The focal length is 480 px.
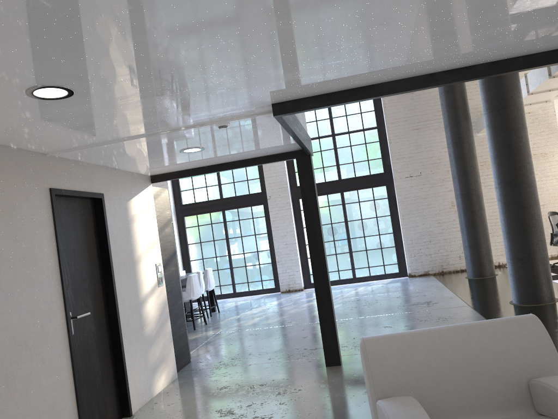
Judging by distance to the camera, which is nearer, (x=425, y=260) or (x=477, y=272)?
(x=477, y=272)

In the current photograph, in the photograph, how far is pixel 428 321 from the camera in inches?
253

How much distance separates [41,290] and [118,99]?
161 centimetres

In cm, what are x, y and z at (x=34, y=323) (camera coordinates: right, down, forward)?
(-167, 73, 330)

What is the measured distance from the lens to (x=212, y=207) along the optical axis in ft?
40.1

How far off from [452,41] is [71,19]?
1830 mm

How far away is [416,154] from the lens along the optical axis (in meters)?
11.1

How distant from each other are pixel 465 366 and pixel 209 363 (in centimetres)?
389

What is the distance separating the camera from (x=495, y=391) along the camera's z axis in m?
2.46

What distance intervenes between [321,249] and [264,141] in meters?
1.32

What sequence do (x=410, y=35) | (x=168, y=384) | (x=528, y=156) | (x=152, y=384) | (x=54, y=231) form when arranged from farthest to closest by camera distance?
1. (x=528, y=156)
2. (x=168, y=384)
3. (x=152, y=384)
4. (x=54, y=231)
5. (x=410, y=35)

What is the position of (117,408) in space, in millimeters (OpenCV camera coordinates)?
(-1421, 1681, 4249)

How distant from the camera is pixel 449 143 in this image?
32.0 feet

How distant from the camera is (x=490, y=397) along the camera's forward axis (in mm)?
2452

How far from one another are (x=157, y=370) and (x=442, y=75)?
3875 millimetres

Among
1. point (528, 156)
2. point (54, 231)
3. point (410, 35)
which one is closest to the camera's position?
point (410, 35)

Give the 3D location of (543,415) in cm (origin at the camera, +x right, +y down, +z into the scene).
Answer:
(129, 97, 236)

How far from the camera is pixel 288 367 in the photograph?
5145 mm

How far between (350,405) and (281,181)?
8172 millimetres

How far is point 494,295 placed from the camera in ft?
24.7

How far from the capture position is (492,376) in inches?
97.9

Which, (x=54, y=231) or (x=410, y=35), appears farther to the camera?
(x=54, y=231)

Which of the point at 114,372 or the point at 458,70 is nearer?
the point at 458,70
